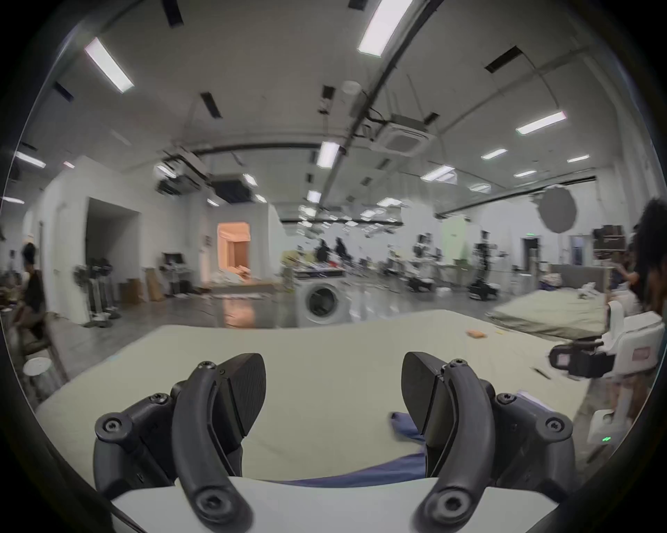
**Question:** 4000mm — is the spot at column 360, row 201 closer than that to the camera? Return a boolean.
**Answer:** False

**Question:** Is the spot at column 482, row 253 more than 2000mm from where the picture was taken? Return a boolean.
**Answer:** True

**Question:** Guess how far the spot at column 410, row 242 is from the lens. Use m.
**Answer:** About 7.276m.

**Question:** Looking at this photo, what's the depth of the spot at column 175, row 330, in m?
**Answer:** 0.913m or so.

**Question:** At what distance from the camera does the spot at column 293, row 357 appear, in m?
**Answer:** The camera is 0.768m from the spot at column 293, row 357.

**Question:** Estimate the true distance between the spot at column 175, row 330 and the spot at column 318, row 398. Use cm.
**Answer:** Roughly 101.6cm.

